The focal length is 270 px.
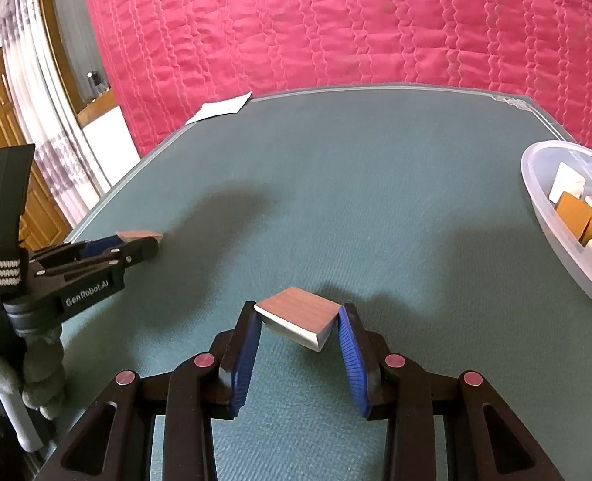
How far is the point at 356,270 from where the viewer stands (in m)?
0.169

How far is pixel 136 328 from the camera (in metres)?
0.172

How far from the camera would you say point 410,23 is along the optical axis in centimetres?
37.4

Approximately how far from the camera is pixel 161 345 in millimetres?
158

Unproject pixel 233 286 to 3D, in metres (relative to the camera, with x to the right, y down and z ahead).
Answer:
(-0.043, 0.032, 0.183)

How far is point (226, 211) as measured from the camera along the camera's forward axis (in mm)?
251

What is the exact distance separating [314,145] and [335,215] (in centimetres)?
13.5

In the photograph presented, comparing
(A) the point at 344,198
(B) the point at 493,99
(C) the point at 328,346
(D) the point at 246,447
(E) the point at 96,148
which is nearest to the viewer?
(D) the point at 246,447

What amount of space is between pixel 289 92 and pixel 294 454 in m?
0.606

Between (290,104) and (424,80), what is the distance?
11.65 inches

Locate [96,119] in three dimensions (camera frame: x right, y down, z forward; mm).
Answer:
(-1276, -773, 1236)

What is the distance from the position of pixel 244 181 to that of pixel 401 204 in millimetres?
165

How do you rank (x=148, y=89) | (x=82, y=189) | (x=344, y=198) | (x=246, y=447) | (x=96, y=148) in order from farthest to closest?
(x=82, y=189), (x=96, y=148), (x=148, y=89), (x=344, y=198), (x=246, y=447)

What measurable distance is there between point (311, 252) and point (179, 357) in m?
0.115

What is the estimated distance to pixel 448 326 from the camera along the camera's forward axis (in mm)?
126

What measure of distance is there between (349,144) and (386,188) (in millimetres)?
97

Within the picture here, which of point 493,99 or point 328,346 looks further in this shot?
point 493,99

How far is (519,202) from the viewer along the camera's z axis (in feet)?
0.563

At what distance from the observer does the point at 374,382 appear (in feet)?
0.220

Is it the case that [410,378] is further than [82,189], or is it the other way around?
[82,189]

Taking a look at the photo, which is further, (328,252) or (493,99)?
(493,99)

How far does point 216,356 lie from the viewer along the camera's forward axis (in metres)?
0.079

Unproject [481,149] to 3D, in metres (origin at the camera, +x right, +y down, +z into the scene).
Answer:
(0.207, -0.102, 0.237)
